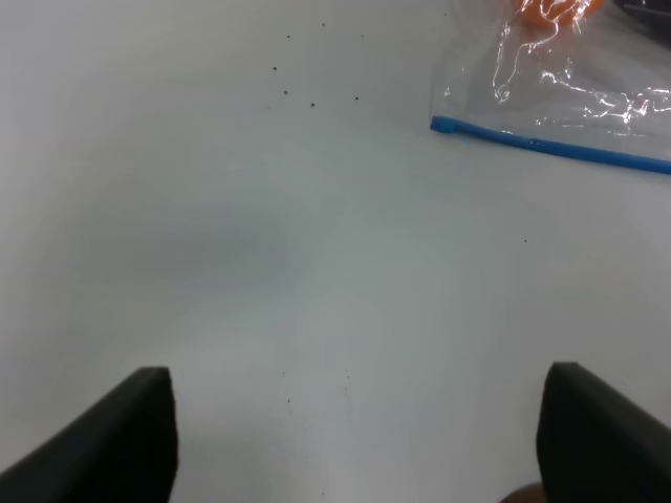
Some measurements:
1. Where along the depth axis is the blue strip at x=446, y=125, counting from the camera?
28.2 centimeters
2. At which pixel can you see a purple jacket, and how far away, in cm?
I can't answer that: there isn't a purple jacket in the photo.
